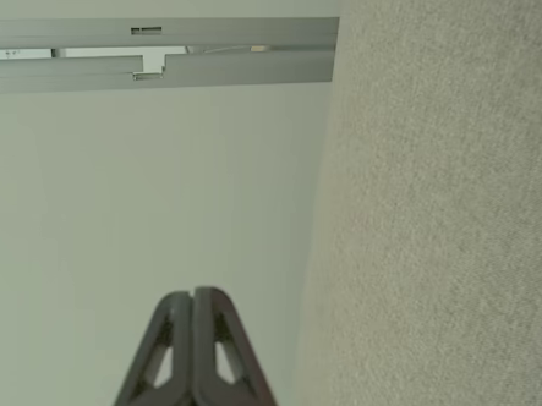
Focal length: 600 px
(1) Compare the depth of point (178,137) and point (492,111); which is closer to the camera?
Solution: point (492,111)
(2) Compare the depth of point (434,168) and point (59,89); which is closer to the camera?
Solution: point (434,168)
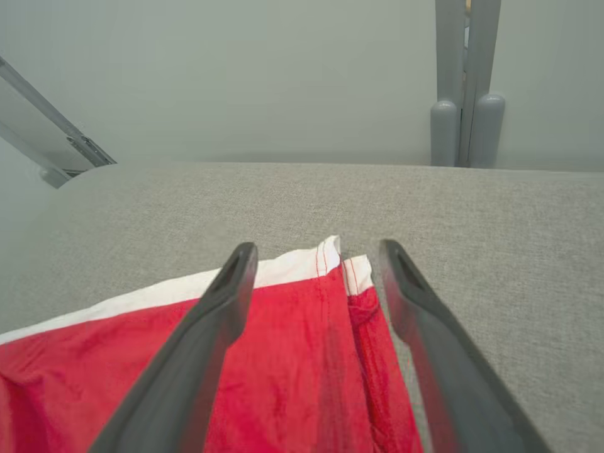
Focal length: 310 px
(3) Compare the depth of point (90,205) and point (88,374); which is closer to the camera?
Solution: point (88,374)
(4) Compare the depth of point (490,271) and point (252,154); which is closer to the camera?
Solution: point (490,271)
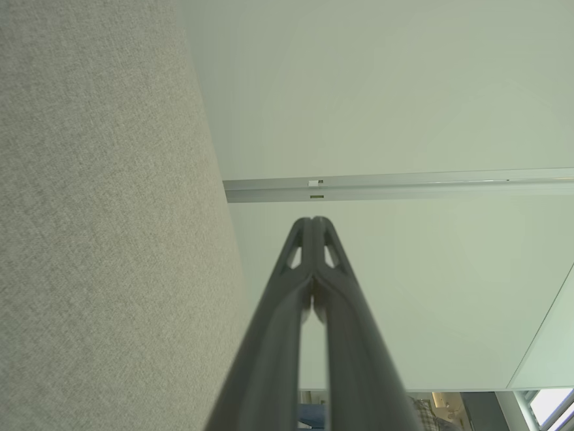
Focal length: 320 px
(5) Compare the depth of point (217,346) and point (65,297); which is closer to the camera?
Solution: point (65,297)
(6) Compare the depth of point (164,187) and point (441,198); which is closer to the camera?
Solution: point (164,187)
